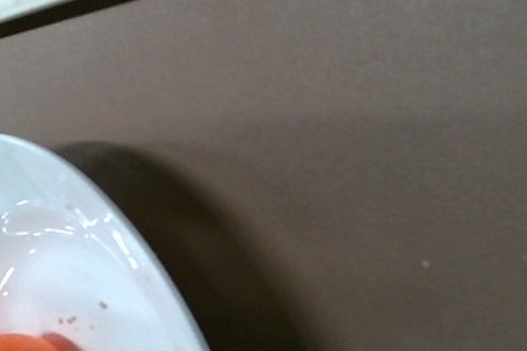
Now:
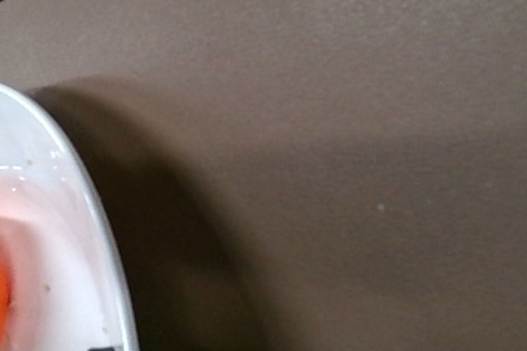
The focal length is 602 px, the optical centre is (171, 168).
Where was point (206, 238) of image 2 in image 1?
[255, 270]
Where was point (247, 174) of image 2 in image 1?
[298, 219]
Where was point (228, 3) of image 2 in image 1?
[289, 67]
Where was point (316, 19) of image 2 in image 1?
[375, 94]
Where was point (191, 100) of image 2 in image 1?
[247, 147]
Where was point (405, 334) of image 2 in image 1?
out of view
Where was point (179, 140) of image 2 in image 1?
[232, 180]
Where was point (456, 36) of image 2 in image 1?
[505, 130]
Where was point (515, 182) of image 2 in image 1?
out of view
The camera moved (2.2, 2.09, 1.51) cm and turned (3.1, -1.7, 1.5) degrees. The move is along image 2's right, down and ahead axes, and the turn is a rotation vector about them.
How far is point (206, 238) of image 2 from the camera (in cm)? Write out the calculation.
Match in image 1: (255, 270)
Lens distortion: small
With the camera's turn undone = (255, 270) rotated by (-3.1, 1.7, -1.5) degrees = (277, 302)
Disparity in x = 277 − 206 = 71 px
Pixels from centre = 277 − 171 = 106 px
Depth = (focal length × move right − pixels from centre × move ahead) ÷ disparity = (602 × 2.2 − 106 × 1.51) ÷ 71 = (1324.4 − 160.06) ÷ 71 = 1164.34 ÷ 71 = 16.4 cm
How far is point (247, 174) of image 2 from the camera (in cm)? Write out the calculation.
Match in image 1: (298, 219)
Lens distortion: small
With the camera's turn undone = (298, 219) rotated by (-3.1, 1.7, -1.5) degrees = (319, 249)
Disparity in y = 249 − 174 = 75 px
Pixels from centre = 249 − 168 = 81 px
Depth = (focal length × move down − pixels from centre × move ahead) ÷ disparity = (602 × 2.09 − 81 × 1.51) ÷ 75 = (1258.18 − 122.31) ÷ 75 = 1135.87 ÷ 75 = 15.1 cm
